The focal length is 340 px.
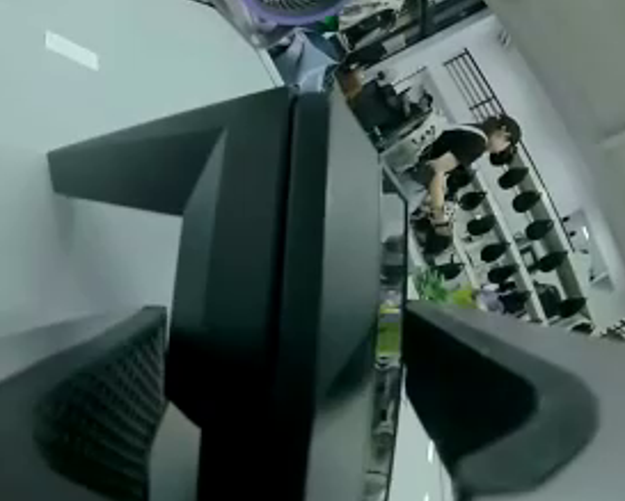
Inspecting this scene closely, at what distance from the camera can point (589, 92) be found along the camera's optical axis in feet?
8.684

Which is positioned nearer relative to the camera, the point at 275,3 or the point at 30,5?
the point at 30,5

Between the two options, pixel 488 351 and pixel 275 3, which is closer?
pixel 488 351

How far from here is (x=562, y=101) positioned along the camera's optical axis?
2.911 metres

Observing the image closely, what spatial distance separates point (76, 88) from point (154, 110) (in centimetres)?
5.2

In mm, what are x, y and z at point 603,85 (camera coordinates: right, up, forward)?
(2668, 1274, 2386)

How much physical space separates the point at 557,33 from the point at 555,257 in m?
2.164

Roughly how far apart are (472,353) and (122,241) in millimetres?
128

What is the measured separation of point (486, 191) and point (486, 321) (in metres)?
3.059

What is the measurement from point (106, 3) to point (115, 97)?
69mm

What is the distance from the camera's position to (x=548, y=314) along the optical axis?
9.051 ft

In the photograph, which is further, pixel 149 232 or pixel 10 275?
pixel 149 232

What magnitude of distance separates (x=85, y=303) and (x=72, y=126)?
0.071m

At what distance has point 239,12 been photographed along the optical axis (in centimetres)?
35.5

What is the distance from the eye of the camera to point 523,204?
8.795 feet

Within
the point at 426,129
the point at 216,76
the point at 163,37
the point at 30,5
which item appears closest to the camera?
the point at 30,5

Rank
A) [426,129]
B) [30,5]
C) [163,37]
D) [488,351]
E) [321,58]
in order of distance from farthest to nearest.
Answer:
[426,129] → [321,58] → [163,37] → [30,5] → [488,351]

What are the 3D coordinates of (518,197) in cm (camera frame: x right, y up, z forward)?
(172.7, 35.8, 269.7)

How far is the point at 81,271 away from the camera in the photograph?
112 millimetres

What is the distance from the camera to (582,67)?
2.528 metres

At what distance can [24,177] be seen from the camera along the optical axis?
0.310 ft

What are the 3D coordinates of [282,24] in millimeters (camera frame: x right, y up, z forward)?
(-34, 271, 356)

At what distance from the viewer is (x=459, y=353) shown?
0.078 m
